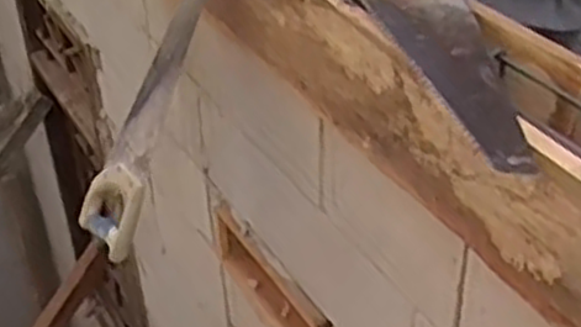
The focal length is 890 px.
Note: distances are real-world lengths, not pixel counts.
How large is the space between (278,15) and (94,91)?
1181 mm

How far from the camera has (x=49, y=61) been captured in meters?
2.64

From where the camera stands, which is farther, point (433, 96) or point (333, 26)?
point (333, 26)

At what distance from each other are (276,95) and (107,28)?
805 mm

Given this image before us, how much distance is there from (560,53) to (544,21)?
47.9 centimetres

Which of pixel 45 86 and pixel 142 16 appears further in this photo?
pixel 45 86

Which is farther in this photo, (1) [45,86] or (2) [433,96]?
(1) [45,86]

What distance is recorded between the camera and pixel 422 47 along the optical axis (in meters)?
0.89

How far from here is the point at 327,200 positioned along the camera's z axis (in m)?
1.22

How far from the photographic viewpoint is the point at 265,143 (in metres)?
1.37

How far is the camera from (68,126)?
113.09 inches

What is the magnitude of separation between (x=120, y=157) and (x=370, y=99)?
452 mm

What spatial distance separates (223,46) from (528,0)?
0.45m

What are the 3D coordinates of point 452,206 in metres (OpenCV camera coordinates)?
(0.160, 0.043, 0.900)

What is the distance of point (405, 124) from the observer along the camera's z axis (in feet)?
3.05

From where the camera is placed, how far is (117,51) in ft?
6.56

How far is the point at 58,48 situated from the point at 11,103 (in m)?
0.31

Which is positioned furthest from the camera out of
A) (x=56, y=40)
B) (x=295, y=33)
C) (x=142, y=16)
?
(x=56, y=40)

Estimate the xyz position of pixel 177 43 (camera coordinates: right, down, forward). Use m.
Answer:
(-0.156, -0.165, 1.213)

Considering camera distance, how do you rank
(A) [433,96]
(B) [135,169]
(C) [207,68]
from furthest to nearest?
1. (C) [207,68]
2. (B) [135,169]
3. (A) [433,96]

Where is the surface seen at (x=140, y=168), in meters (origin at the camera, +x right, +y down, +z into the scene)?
(-0.217, 0.007, 1.266)

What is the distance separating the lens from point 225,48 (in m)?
1.33

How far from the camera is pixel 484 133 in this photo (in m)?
0.78
